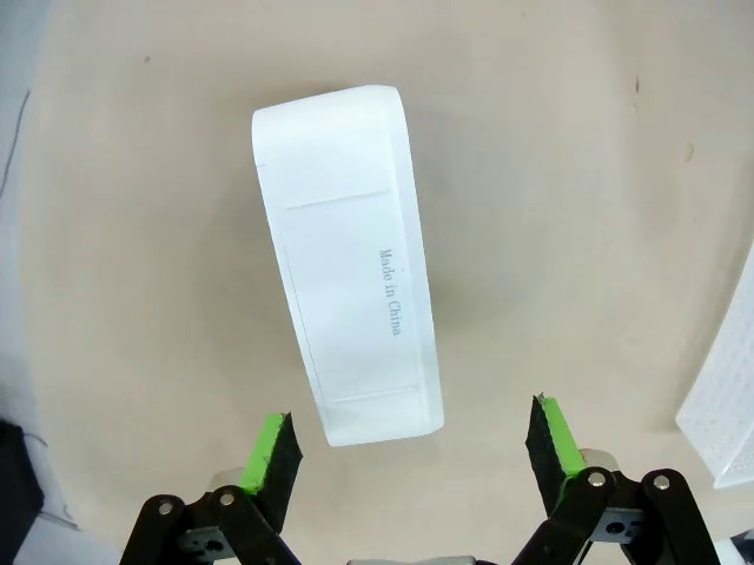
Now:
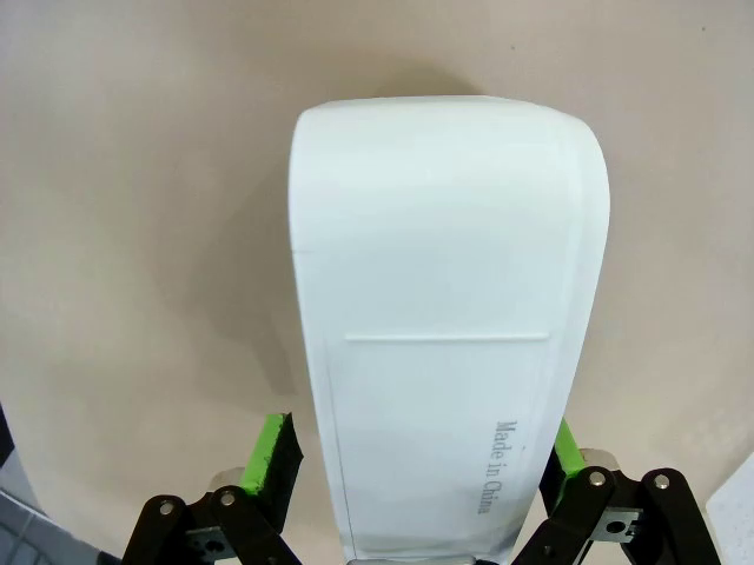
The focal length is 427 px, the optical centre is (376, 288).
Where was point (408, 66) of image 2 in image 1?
[318, 89]
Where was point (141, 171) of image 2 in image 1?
[156, 184]
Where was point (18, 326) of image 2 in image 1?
[58, 328]
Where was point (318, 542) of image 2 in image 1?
[324, 492]
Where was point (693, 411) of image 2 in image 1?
[620, 315]
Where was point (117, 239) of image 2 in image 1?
[141, 237]
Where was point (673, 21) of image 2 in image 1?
[497, 15]
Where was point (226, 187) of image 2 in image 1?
[215, 186]
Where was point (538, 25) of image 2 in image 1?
[397, 45]
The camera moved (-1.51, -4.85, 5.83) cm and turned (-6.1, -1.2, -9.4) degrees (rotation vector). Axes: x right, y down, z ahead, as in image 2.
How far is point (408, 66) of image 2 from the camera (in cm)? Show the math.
In image 1: (318, 89)
Lens distortion: too large to triangulate
Depth ≈ 11.1 cm
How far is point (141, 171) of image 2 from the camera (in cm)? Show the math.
In image 1: (156, 184)
Lens distortion: too large to triangulate
Depth ≈ 12.4 cm
